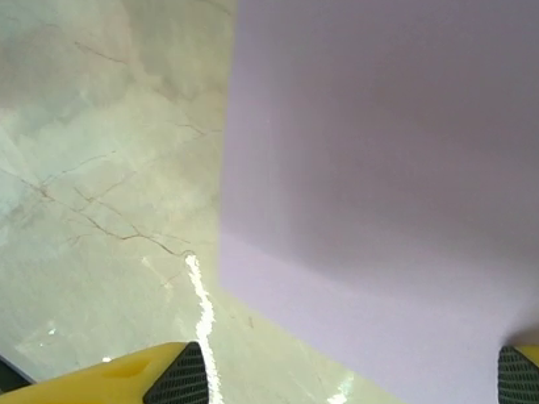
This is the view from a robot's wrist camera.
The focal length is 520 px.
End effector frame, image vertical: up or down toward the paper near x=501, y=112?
up

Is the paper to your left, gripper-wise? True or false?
false

